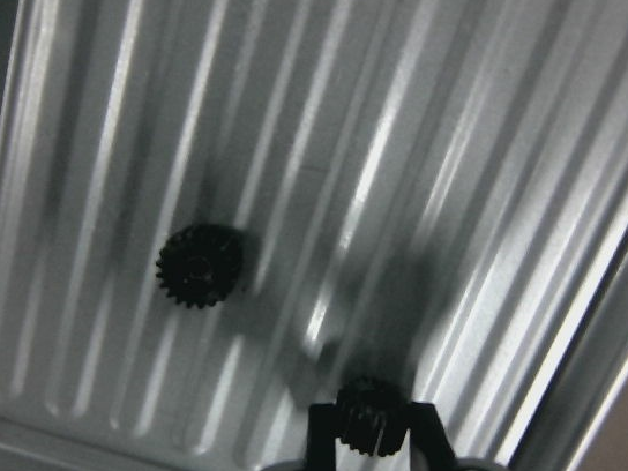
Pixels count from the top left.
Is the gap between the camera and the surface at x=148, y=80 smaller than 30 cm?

Yep

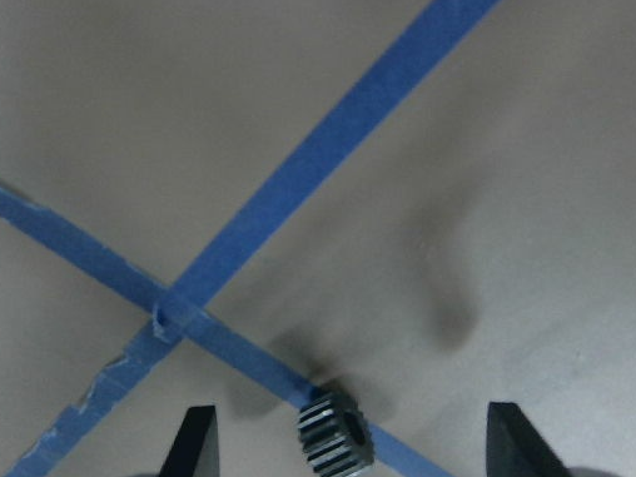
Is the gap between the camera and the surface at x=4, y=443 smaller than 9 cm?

Nope

